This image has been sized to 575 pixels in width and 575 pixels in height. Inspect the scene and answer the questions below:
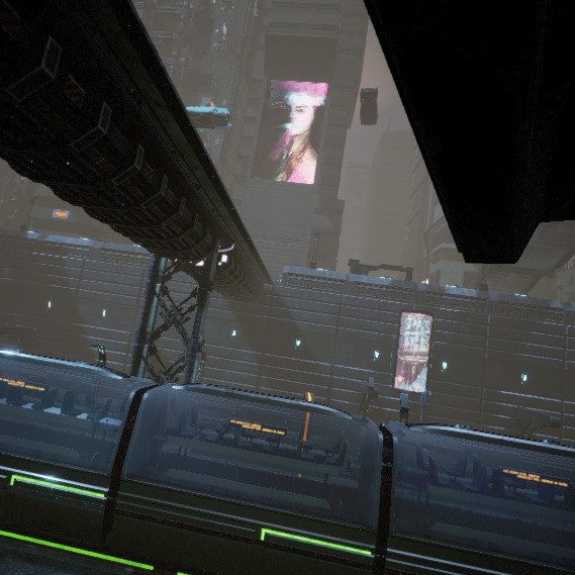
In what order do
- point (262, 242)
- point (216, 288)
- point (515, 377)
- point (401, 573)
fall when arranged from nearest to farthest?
point (401, 573)
point (216, 288)
point (515, 377)
point (262, 242)

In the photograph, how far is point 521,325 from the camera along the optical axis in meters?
26.8

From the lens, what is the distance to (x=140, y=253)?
30.3 meters

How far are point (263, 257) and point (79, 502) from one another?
32705 mm

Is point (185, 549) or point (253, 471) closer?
point (185, 549)

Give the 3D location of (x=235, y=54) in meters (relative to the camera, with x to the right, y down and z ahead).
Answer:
(-7.47, -33.40, 47.64)

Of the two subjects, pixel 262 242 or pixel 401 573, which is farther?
pixel 262 242

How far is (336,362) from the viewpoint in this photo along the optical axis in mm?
27274

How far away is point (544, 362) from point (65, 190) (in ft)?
108

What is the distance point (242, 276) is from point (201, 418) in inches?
521

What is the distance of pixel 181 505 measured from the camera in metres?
9.62

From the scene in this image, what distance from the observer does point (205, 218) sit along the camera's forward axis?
41.1ft

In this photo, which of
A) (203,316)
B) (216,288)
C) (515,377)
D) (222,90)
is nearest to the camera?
(203,316)

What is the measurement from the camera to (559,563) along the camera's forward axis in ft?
34.3

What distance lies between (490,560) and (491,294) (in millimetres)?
23901

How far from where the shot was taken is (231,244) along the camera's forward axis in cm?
1679

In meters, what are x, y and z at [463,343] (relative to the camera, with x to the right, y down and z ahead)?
(14.39, 4.62, 26.82)

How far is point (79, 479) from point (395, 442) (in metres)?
10.1

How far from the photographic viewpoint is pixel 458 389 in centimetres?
2620

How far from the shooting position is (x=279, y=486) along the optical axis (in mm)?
11945

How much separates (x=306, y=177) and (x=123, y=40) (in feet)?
195

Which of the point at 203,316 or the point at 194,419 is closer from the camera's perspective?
the point at 194,419

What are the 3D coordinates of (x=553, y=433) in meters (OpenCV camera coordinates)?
(20.59, 11.35, 25.30)
